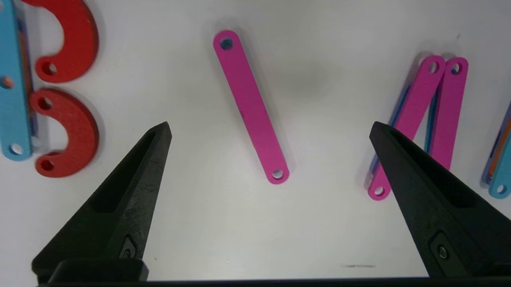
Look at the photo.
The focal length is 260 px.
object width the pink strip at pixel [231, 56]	20 mm
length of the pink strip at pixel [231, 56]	130 mm
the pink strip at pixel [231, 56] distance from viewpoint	190 mm
